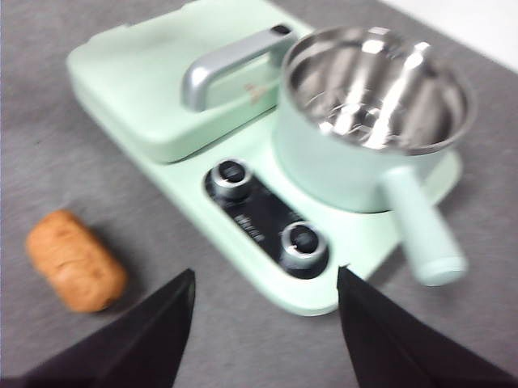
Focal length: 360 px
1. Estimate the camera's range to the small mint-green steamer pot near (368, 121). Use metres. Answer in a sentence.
The camera sees the small mint-green steamer pot near (368, 121) at a depth of 0.362 metres.
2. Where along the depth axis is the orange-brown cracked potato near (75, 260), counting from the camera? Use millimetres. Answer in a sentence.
From the lens, the orange-brown cracked potato near (75, 260) is about 285 millimetres away.
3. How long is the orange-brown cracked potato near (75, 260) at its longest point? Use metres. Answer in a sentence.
The span of the orange-brown cracked potato near (75, 260) along its longest direction is 0.091 metres.
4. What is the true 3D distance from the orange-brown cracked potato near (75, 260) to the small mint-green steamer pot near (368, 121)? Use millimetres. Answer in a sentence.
The estimated distance from the small mint-green steamer pot near (368, 121) to the orange-brown cracked potato near (75, 260) is 289 millimetres.
